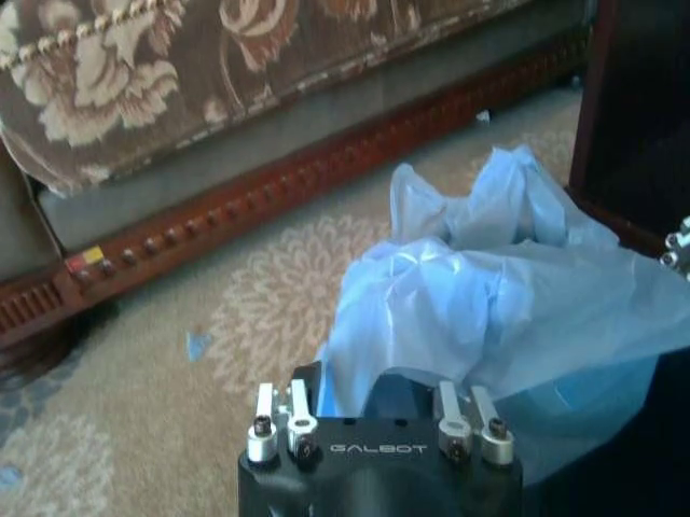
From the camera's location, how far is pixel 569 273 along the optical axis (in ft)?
0.66

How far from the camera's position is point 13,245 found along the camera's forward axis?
1.893 ft

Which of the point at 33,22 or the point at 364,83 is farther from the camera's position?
the point at 364,83

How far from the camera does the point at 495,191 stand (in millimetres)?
273

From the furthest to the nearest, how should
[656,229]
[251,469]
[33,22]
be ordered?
[656,229]
[33,22]
[251,469]

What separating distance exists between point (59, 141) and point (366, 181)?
26.09 inches

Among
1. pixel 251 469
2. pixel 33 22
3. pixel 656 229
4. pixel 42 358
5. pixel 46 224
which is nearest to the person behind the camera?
pixel 251 469

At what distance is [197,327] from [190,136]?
28.3 cm

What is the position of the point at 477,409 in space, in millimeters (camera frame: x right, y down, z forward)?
(50, 44, 139)

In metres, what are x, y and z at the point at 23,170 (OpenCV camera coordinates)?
(-0.486, -0.102, 0.518)

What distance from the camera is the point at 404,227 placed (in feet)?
0.97

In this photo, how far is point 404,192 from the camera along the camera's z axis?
11.90 inches

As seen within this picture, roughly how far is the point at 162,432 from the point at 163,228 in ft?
0.94

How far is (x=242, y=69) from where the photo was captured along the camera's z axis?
0.58m

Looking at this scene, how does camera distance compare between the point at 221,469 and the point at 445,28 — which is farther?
the point at 445,28

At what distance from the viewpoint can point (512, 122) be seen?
1065mm

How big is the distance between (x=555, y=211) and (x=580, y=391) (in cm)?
10.3

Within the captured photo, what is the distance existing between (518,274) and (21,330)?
799mm

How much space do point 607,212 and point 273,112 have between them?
62.1 cm

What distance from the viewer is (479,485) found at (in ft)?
0.37

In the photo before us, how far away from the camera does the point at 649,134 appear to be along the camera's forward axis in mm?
519

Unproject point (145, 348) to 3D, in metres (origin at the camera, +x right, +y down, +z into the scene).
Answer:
(-0.402, 0.127, 0.682)
